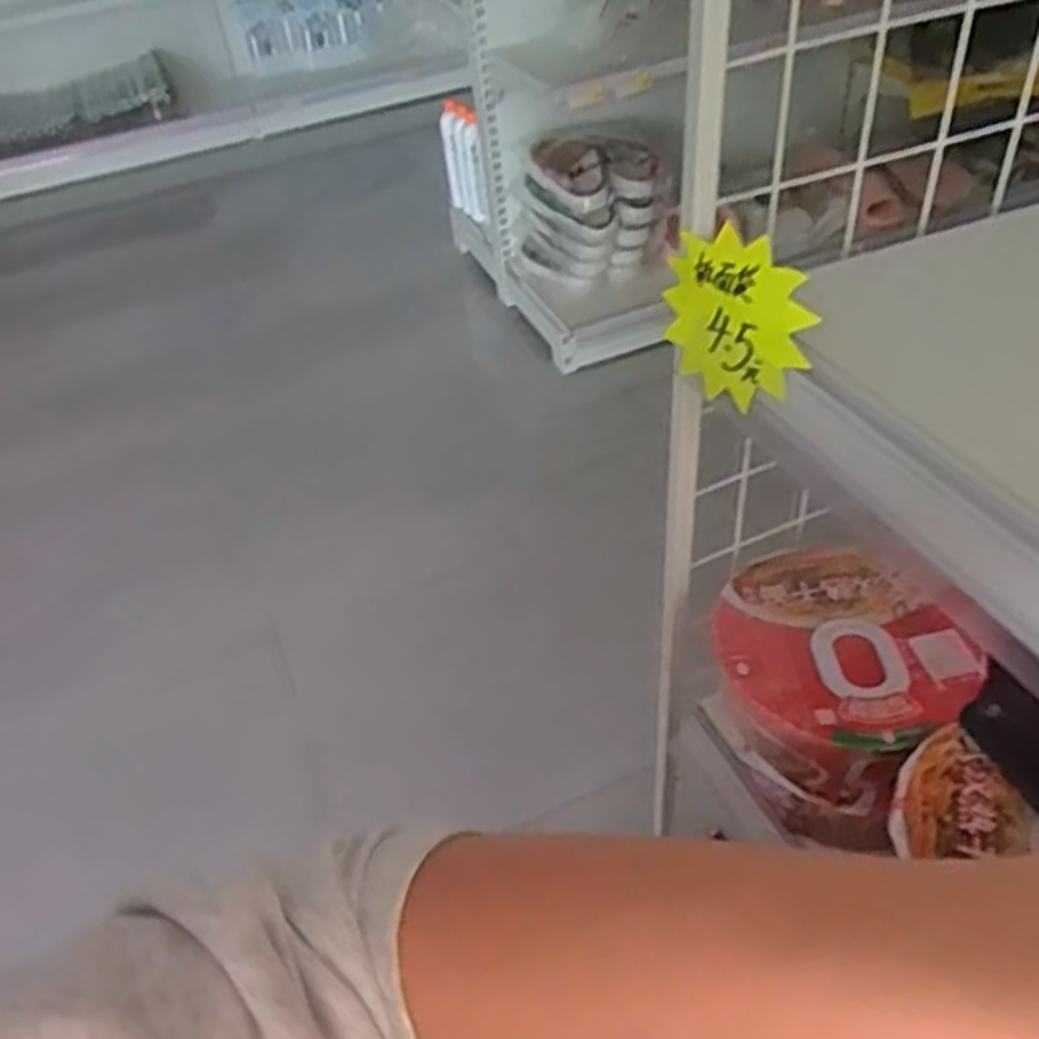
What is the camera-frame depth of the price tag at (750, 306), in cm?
46.7
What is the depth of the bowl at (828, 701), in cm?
61.7
